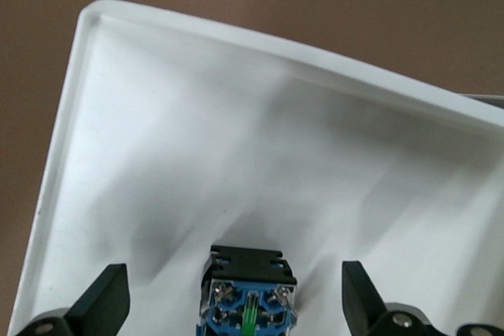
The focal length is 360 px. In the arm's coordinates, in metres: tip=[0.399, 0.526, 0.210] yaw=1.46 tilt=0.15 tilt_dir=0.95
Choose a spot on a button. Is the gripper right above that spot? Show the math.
Button: at (248, 305)
Going straight down, the gripper lands at: (235, 268)
Error right in the picture ≈ 0.003 m
Error up in the picture ≈ 0.000 m
Picture right, in the arm's axes = (cos(yaw), sin(yaw)) = (cos(1.46), sin(1.46)) = (0.111, 0.994)
Picture up, in the arm's axes = (-sin(yaw), cos(yaw)) = (-0.994, 0.111)
Move = error right × picture right + error up × picture up = 0.003 × (0.111, 0.994) + 0.000 × (-0.994, 0.111) = (0.000, 0.003) m
Goal = tip + move = (0.399, 0.526) + (0.000, 0.003) = (0.399, 0.529) m
Distance to move = √(0.000² + 0.003²) = 0.003 m
Lined up (within 0.02 m)? 0.003 < 0.02, so yes
